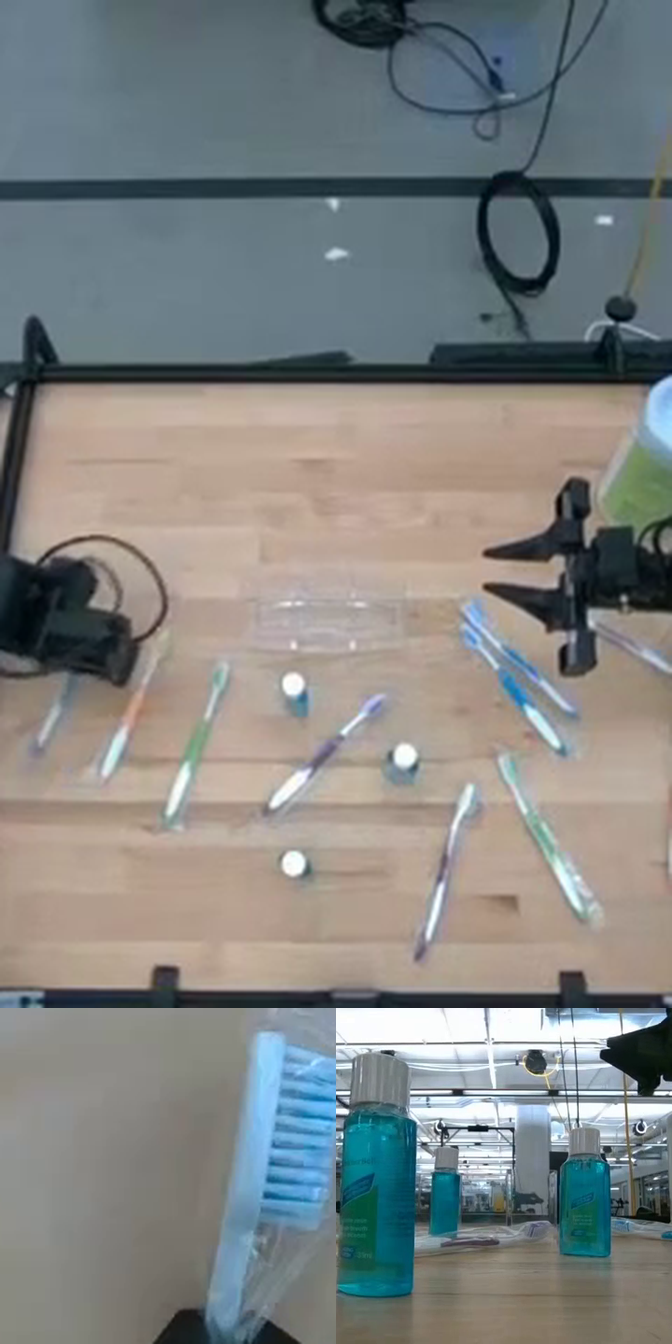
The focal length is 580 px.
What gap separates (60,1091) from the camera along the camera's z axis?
0.115 m

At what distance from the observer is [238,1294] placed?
0.106 m

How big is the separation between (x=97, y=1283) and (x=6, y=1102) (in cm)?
4.0

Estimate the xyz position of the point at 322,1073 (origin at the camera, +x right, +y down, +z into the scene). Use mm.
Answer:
(28, -18, 106)

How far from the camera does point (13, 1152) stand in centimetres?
11.5

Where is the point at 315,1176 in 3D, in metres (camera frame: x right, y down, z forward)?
(0.027, 0.000, 0.107)

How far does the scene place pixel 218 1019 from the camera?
0.114m

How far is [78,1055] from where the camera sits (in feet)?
0.375

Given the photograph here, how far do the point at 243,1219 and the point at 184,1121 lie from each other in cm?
2.3

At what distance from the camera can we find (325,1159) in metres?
0.108

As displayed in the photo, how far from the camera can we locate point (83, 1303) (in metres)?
0.117

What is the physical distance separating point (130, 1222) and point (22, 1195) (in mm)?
22

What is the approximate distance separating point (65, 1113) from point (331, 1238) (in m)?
0.058

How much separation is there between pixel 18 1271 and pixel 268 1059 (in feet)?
0.208

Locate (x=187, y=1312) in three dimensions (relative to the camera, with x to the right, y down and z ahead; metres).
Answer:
(0.004, 0.025, 0.104)

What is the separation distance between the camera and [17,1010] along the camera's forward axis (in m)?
0.114

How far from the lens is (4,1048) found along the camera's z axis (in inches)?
4.50

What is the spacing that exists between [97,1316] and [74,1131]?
0.123 ft
